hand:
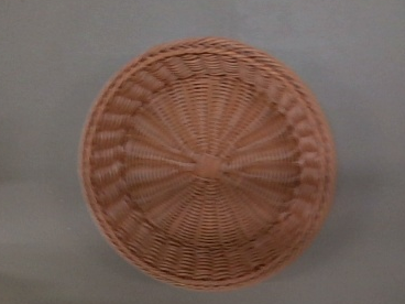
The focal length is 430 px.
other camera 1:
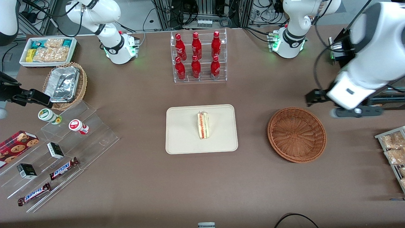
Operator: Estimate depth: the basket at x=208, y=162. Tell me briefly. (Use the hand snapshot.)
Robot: It's about 53.3 cm away.
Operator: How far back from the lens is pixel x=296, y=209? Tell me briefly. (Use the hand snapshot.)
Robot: Pixel x=296, y=209 sits about 50.6 cm away.
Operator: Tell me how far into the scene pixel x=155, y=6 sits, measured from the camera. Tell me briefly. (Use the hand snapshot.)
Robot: Roughly 53.1 cm.
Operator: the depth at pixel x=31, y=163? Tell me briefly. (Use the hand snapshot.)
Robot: Somewhere near 57.7 cm.
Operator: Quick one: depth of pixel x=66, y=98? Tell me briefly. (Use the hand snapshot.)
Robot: 56.0 cm, roughly.
